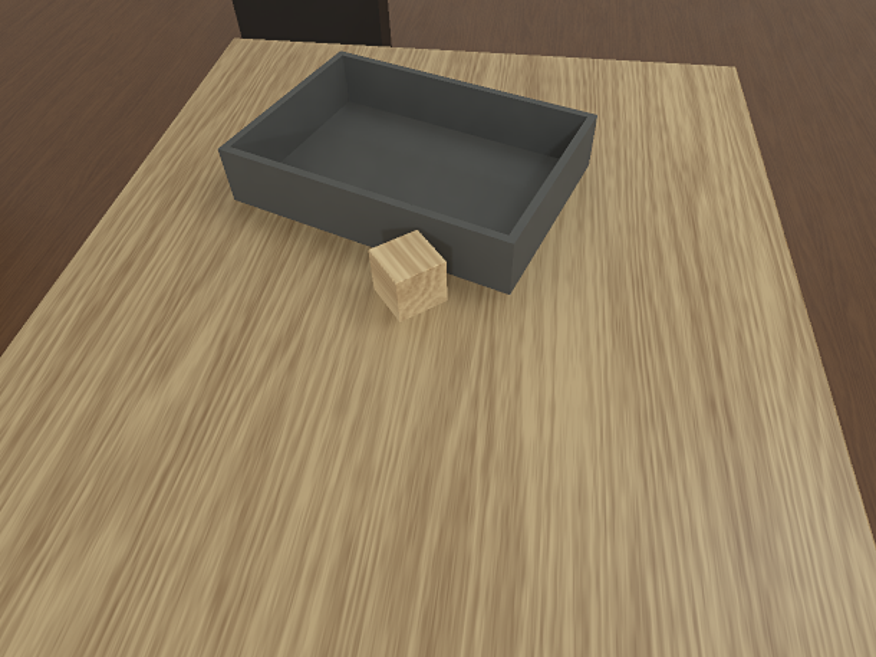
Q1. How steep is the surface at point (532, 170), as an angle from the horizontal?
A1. About 0°.

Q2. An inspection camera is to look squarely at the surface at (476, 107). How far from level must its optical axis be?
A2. About 0°.

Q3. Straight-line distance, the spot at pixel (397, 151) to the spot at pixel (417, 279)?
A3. About 0.186 metres.

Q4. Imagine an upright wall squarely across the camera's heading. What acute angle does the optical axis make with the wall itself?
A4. About 41°.

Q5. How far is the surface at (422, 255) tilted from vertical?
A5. About 90°.

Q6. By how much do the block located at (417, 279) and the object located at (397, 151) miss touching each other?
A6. About 0.005 metres.

